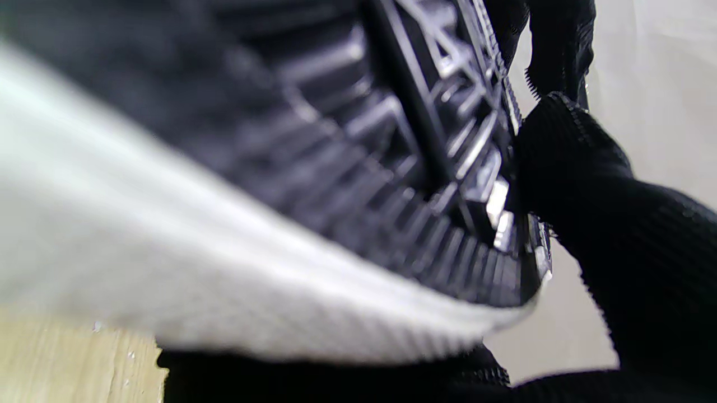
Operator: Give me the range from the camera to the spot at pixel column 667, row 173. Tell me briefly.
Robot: About 443 mm.
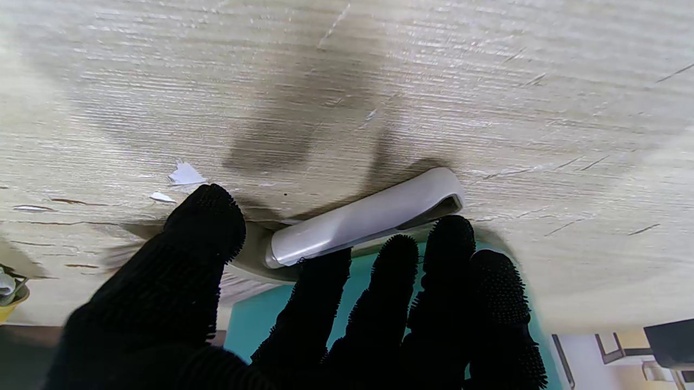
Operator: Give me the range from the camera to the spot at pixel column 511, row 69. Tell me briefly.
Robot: About 76 mm.
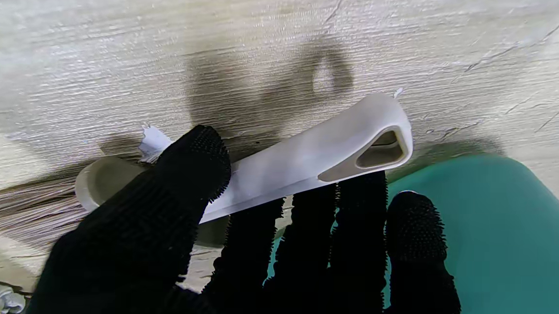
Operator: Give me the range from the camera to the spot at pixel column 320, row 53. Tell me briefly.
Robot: About 81 mm.
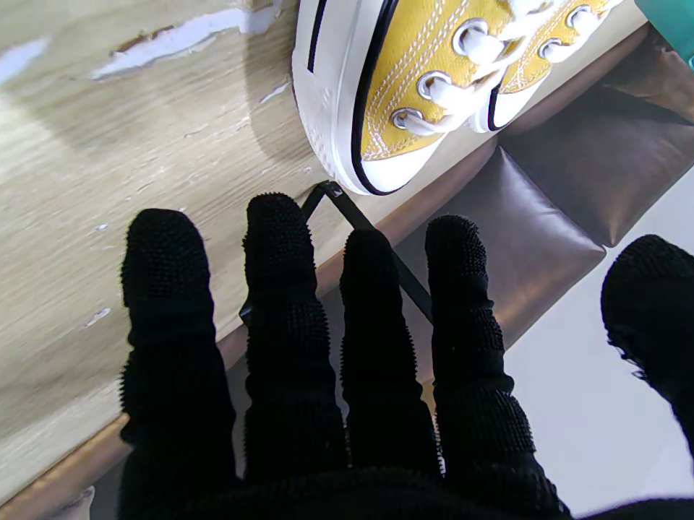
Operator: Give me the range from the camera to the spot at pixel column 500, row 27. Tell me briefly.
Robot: About 117 mm.
